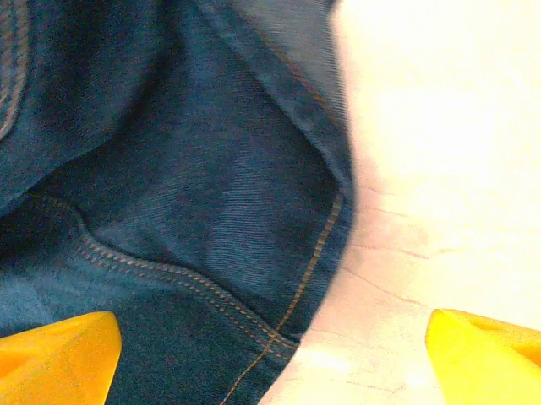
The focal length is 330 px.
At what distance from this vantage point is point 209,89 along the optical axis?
14.5 centimetres

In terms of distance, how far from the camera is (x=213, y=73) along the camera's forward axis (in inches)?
5.69

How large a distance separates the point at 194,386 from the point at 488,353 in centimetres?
13.8

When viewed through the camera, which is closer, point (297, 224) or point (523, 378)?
point (523, 378)

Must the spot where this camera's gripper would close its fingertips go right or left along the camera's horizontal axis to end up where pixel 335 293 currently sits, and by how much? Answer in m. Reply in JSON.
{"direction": "right", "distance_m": 0.030}

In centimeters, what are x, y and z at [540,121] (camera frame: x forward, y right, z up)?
(13.0, 10.8, 3.2)

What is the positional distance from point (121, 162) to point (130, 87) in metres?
0.04

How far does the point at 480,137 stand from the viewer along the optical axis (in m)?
0.13

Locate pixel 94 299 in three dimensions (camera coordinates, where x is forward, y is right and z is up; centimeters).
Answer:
(16.3, -8.5, -4.8)

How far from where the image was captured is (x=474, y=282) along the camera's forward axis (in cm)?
13.9

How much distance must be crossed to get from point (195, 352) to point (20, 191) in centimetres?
10.9

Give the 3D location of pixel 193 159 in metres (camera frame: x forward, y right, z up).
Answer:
(0.144, -0.032, 0.019)

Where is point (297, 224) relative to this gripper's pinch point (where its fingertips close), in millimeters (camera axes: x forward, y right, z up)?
(47, 11, 27)

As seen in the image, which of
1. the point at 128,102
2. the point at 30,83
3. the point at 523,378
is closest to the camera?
the point at 523,378

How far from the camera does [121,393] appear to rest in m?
0.17

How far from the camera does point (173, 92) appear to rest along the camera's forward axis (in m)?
0.15

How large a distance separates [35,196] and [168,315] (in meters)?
0.09

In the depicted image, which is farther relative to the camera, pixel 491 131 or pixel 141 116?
pixel 141 116

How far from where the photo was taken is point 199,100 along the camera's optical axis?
5.74 inches

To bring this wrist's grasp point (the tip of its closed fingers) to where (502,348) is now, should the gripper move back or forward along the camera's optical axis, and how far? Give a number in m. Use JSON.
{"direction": "back", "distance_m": 0.026}

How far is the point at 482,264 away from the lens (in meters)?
0.14

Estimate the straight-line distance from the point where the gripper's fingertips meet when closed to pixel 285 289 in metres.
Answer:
0.05

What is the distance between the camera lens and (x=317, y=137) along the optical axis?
0.450 ft

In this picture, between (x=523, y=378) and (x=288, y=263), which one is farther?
(x=288, y=263)

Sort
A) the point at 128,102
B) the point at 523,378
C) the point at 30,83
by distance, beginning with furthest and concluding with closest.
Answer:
the point at 128,102 > the point at 30,83 > the point at 523,378

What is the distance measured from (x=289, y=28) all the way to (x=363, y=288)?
4.64 inches
